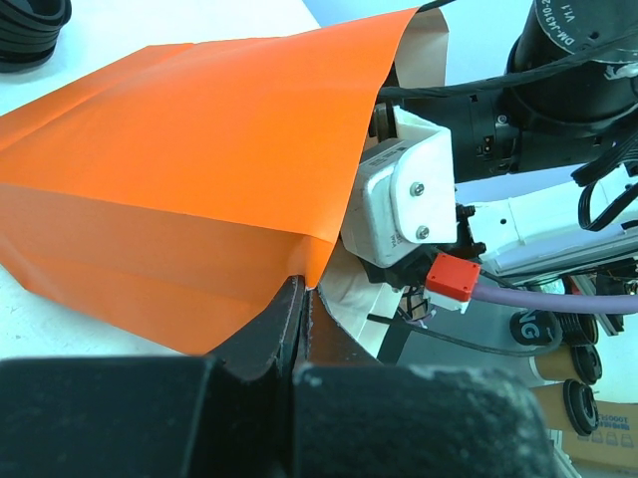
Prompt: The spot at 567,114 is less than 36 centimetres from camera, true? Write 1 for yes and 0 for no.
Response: 1

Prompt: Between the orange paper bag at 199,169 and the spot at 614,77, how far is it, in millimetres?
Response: 166 millimetres

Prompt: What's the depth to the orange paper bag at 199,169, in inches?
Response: 6.3 inches

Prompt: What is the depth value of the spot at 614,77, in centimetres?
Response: 14.9 centimetres

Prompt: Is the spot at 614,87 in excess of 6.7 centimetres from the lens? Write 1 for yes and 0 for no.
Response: 1

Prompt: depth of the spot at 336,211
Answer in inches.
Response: 5.2 inches

